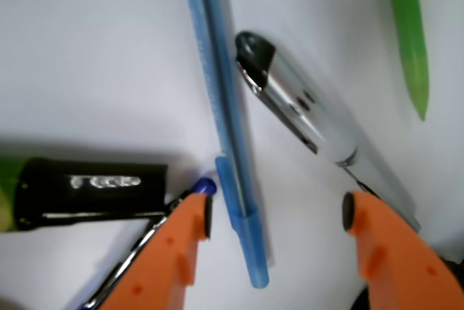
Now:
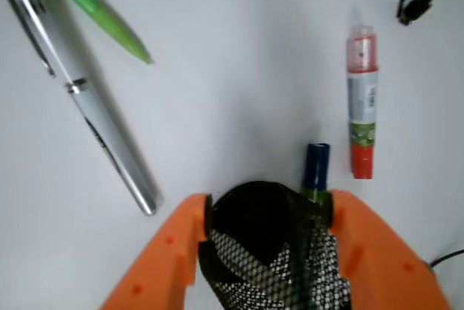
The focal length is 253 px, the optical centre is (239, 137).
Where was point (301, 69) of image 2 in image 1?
out of view
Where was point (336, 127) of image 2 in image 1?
out of view
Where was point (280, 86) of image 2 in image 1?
out of view
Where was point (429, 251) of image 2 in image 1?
out of view
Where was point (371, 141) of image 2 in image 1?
out of view
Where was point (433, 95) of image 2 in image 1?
out of view
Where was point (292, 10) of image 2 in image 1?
out of view
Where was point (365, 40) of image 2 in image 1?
out of view
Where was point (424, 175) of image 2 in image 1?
out of view
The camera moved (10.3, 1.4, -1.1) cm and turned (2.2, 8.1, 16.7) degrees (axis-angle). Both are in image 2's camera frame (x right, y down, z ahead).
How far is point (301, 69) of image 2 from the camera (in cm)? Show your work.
Same point in image 1: out of view, so can't triangulate
Depth ≈ 18.7 cm
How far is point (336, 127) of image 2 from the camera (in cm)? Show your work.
Same point in image 1: out of view, so can't triangulate
Depth ≈ 22.0 cm
